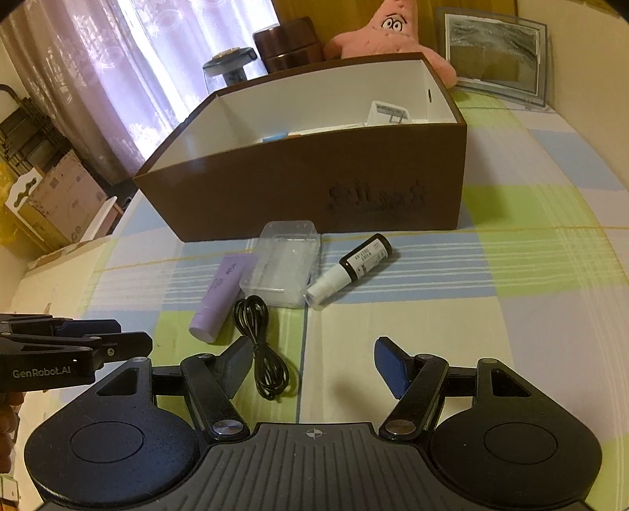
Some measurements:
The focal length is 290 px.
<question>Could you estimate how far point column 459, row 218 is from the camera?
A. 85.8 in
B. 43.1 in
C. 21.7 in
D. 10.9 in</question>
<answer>D.</answer>
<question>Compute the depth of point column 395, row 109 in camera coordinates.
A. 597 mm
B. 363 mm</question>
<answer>B.</answer>
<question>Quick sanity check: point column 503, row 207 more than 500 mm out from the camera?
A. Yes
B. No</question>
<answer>B.</answer>
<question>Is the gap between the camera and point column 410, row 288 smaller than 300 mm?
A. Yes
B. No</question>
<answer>A.</answer>
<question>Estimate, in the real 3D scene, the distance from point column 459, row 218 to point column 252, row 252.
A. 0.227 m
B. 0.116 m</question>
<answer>A.</answer>
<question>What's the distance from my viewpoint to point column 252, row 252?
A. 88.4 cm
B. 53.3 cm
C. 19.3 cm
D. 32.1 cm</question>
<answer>D.</answer>
